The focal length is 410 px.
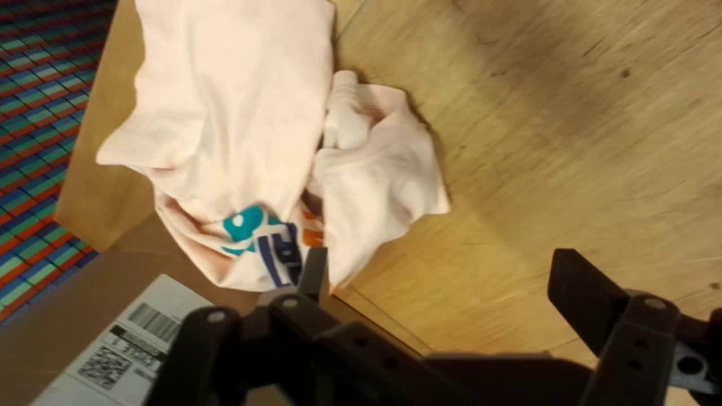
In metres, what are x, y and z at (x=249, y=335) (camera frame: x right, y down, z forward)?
(-0.030, 0.034, 0.109)

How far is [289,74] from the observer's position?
10.75 inches

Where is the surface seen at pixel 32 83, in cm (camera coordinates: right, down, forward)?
(-70.0, -26.0, 87.9)

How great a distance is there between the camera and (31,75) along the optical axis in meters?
0.89

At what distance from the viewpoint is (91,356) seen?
0.27 metres

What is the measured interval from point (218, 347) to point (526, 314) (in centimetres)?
31.7

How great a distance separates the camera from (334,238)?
0.26 meters

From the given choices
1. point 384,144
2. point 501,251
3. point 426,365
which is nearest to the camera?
point 426,365

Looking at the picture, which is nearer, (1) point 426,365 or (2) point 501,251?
(1) point 426,365

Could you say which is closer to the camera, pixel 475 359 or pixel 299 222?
pixel 475 359

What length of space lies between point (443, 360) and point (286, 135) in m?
0.22

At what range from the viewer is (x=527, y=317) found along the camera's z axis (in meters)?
0.35

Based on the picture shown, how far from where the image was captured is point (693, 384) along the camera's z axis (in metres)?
0.11

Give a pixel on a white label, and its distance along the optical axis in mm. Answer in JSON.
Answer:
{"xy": [113, 350], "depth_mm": 280}

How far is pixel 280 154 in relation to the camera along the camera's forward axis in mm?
287

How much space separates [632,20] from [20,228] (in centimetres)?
90.8

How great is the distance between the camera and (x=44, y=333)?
0.888 ft

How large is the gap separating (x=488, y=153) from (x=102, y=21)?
1.18 meters
